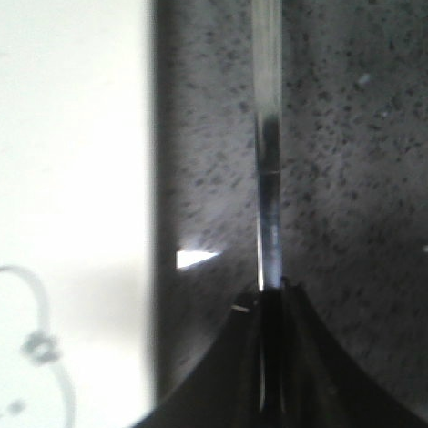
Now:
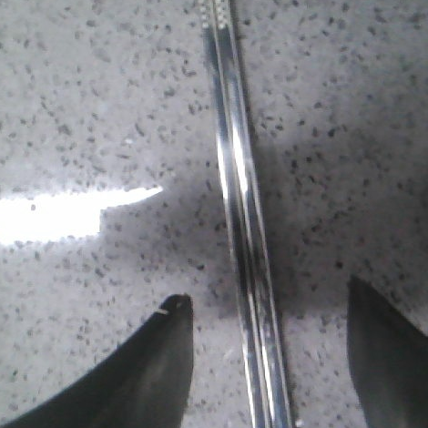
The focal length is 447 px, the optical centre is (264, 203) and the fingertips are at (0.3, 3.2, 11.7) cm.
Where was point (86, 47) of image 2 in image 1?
[363, 22]
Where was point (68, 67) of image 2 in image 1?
[342, 39]
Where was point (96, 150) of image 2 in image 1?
[350, 119]
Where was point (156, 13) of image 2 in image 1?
out of view
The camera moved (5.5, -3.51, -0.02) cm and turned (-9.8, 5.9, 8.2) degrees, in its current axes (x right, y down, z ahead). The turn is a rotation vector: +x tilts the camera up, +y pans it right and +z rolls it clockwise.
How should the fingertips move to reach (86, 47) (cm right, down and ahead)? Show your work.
Match in image 1: (363, 22)
Lens distortion: small
Corrected for the turn = (363, 22) rotated by (9.8, -5.9, -8.2) degrees = (288, -81)
Shift in x = 288 - 86 = 202 px
Pixels from centre = 288 - 264 = 24 px
Depth = (focal length · move right - pixels from centre · move ahead) / shift = (447 · 5.5 - 24 · (-0.02)) / 202 = (2458.5 - (-0.48)) / 202 = 2458.98 / 202 = 12.2 cm
Right of the camera = (x - centre x) · depth / focal length = (86 - 264) · 12.2 / 447 = -4.9 cm
Down from the camera = (y - centre y) · depth / focal length = (47 - 203) · 12.2 / 447 = -4.3 cm
Offset = (right, down, depth) - fingertips = (-4.9, -4.3, 12.2) - (0.3, 3.2, 11.7) = (-5.2, -7.5, 0.5) cm
Is that point where the fingertips would close? no
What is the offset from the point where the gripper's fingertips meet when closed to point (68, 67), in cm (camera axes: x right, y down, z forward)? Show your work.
Match in image 1: (342, 39)
Lens distortion: small
Corrected for the turn = (342, 39) rotated by (9.8, -5.9, -8.2) degrees = (268, -59)
Shift in x = 268 - 68 = 200 px
Pixels from centre = 268 - 264 = 4 px
Depth = (focal length · move right - pixels from centre · move ahead) / shift = (447 · 5.5 - 4 · (-0.02)) / 200 = (2458.5 - (-0.08)) / 200 = 2458.58 / 200 = 12.3 cm
Right of the camera = (x - centre x) · depth / focal length = (68 - 264) · 12.3 / 447 = -5.4 cm
Down from the camera = (y - centre y) · depth / focal length = (67 - 203) · 12.3 / 447 = -3.7 cm
Offset = (right, down, depth) - fingertips = (-5.4, -3.7, 12.3) - (0.3, 3.2, 11.7) = (-5.7, -6.9, 0.6) cm
Is that point where the fingertips would close? no
